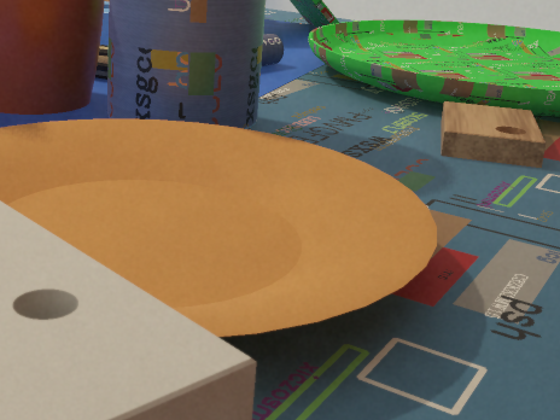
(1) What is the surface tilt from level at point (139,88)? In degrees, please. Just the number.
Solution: 90
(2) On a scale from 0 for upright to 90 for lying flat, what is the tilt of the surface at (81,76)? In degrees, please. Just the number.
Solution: 8
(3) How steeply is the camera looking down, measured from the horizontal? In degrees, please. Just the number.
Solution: 21
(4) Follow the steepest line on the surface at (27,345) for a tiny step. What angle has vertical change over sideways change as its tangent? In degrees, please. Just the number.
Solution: 0
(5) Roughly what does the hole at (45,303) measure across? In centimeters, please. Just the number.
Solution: 0.9
